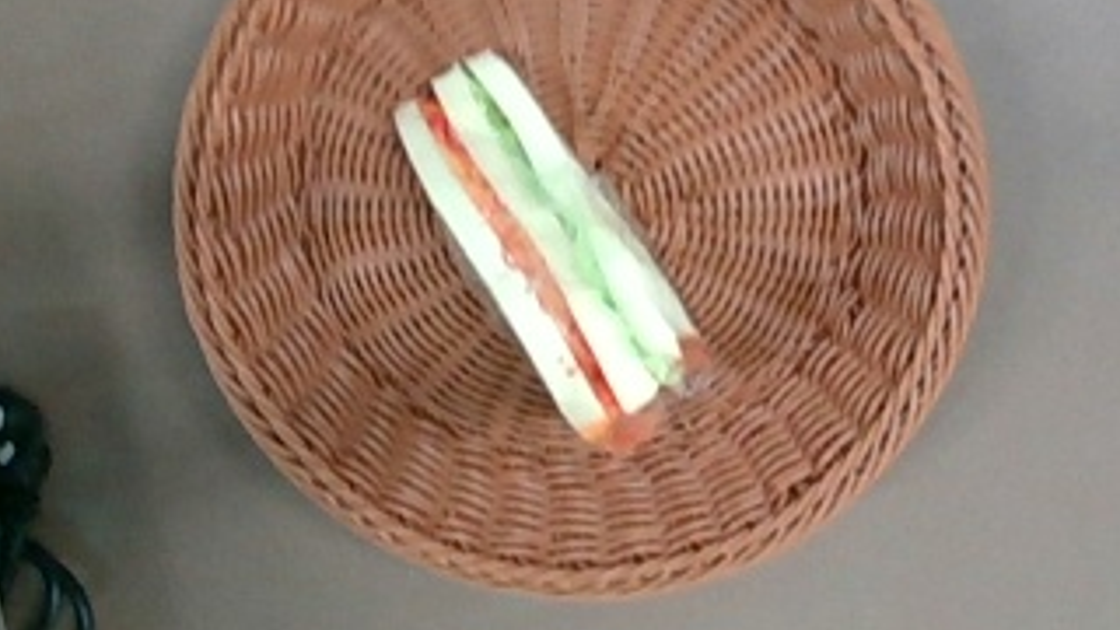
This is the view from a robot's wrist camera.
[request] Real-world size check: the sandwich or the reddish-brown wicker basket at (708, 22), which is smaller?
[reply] sandwich
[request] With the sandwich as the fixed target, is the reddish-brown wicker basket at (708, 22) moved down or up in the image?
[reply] down
